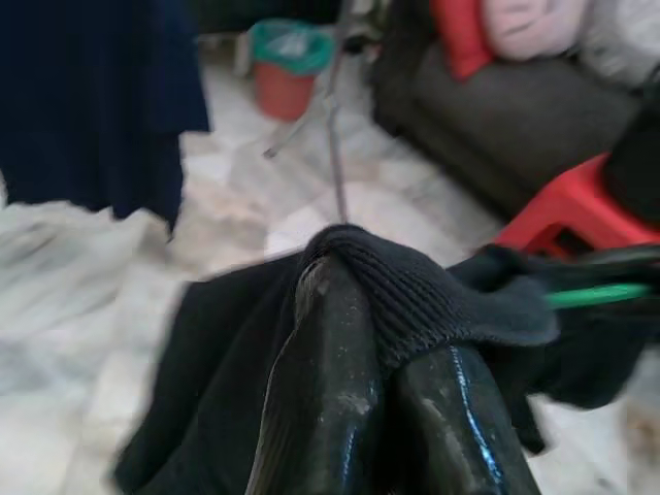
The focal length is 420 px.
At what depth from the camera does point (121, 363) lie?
82.4 centimetres

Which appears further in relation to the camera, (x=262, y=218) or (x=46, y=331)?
(x=262, y=218)

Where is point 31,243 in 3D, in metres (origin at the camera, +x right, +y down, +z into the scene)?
(-0.690, -0.008, 0.935)

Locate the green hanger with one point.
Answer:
[597,295]

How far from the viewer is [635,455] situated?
1009 millimetres

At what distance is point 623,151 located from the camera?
33.02 inches

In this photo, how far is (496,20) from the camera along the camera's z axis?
1.128 m

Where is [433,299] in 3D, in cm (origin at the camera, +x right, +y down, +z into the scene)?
(1.5, 0.8, 6.5)

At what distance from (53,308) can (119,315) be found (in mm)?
130

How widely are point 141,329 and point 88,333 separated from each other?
102 mm

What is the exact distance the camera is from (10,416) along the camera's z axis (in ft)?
2.415

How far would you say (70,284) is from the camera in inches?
35.30

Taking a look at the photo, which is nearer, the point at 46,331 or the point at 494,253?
the point at 494,253

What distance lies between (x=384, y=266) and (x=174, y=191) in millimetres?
749

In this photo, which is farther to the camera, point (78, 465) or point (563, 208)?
point (563, 208)

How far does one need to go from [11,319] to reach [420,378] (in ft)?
3.360

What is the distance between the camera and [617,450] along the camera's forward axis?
3.297 ft

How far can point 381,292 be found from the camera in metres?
0.068
